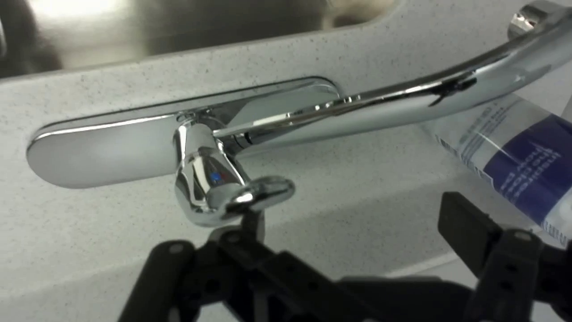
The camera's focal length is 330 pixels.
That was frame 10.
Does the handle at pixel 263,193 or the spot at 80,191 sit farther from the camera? The spot at 80,191.
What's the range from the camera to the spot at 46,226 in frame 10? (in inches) 11.5 inches.
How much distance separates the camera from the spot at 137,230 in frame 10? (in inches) 12.8 inches.
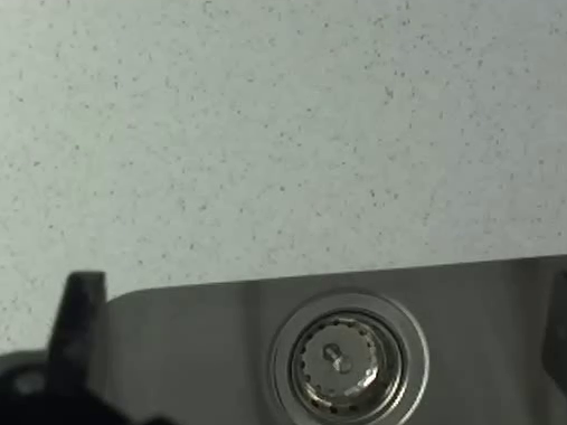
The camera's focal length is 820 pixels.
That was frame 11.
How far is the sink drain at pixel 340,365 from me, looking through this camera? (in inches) 24.6 inches.
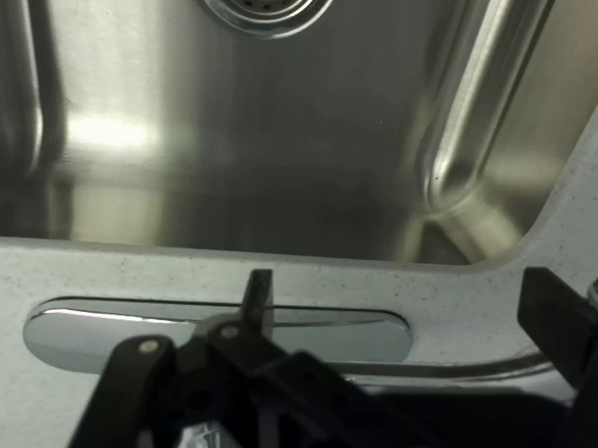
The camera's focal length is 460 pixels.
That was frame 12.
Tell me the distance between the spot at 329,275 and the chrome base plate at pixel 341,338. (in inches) 2.0 inches.
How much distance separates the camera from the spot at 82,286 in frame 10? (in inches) 12.9 inches.
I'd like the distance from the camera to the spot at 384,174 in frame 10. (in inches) 15.3 inches.
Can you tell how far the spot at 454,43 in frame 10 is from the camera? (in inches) 12.1 inches.
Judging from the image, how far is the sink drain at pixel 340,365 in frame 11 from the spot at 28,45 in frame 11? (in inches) 13.5 inches.
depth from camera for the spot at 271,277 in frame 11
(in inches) 17.3 inches.
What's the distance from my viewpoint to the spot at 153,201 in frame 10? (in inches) 12.2 inches.
